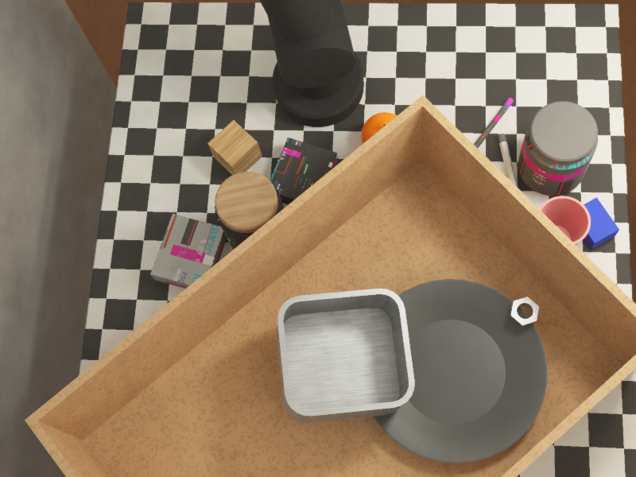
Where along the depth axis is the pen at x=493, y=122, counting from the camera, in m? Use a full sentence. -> The camera is separated from the pen at x=493, y=122 by 1.4 m.
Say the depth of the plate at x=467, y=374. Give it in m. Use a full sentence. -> From the lens, the plate at x=467, y=374 is about 1.2 m away.
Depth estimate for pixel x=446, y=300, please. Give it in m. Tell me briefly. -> The camera sees pixel x=446, y=300 at a depth of 1.3 m.
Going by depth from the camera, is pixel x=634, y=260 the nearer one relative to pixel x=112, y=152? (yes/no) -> No
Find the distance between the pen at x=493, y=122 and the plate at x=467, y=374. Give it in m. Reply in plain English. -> Straight-line distance, the pen at x=493, y=122 to the plate at x=467, y=374: 0.4 m.
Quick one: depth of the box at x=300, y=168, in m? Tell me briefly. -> The camera depth at the box at x=300, y=168 is 1.3 m.
